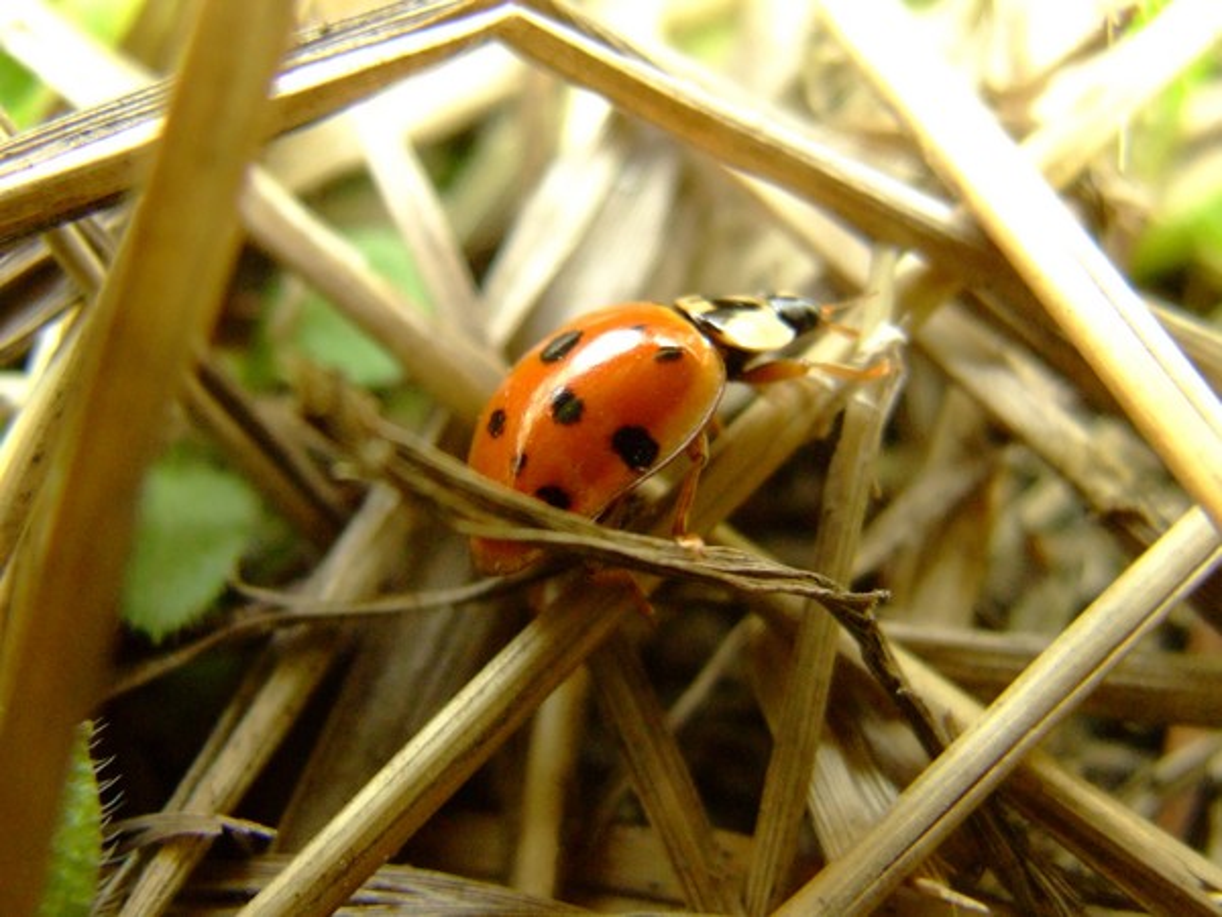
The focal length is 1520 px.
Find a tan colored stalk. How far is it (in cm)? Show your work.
Pixel: (819, 636)
Edges: (758, 911), (893, 263)
Size in pixels = √((893 − 758)² + (911 − 263)²) = 662 px
Real size ≈ 1.2 cm
Depth = focal length × real size / size in pixels = 1520 × 1.2 / 662 = 2.8 cm
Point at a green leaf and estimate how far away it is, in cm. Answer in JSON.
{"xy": [186, 543], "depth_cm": 3.0}
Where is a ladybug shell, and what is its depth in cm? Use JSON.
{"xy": [595, 414], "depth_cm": 2.9}
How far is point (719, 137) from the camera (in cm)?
2.9
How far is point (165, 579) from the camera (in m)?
0.029
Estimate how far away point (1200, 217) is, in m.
0.037
